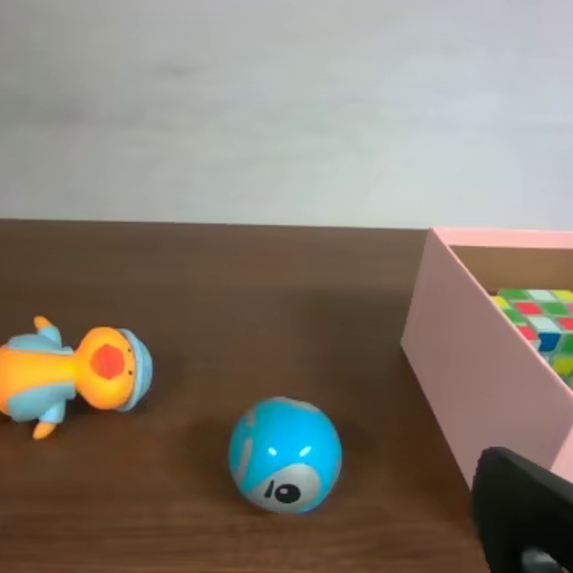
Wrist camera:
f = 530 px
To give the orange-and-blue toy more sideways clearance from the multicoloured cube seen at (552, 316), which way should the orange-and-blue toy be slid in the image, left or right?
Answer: left
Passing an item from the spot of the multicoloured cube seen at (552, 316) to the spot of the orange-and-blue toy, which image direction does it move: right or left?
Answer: left
